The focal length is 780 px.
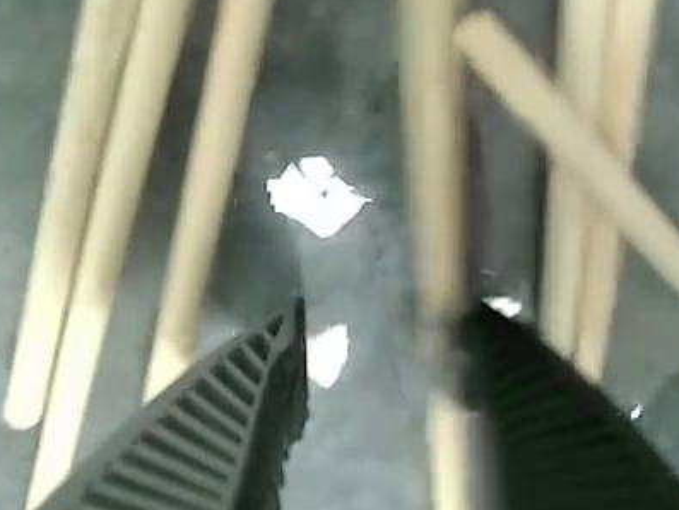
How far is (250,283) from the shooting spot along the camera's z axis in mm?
131

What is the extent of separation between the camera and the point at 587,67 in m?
0.103

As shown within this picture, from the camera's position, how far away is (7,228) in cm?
12.2

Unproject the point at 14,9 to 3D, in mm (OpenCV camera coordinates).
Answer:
(-42, -32, 101)

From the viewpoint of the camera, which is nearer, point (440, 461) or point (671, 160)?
point (671, 160)

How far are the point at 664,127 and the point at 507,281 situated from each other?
37 millimetres

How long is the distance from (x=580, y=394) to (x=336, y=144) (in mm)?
49

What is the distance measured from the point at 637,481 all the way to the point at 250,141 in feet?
0.220

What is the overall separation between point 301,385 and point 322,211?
0.027 meters

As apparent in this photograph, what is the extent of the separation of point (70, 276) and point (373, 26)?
0.062 metres

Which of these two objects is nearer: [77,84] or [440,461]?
[77,84]

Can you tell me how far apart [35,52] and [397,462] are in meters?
0.104

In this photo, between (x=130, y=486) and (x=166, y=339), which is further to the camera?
(x=166, y=339)

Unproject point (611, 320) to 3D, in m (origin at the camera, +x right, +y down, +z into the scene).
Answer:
(0.045, 0.011, 0.129)

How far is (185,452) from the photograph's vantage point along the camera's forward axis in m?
0.096

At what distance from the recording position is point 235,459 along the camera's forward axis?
95mm

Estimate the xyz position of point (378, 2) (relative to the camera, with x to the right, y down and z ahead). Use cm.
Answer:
(0.5, -3.4, 10.2)

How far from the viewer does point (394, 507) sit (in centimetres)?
17.0

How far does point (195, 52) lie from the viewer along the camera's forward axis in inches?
4.17

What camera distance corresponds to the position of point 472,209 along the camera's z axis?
4.82 inches

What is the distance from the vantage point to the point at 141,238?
0.125 m
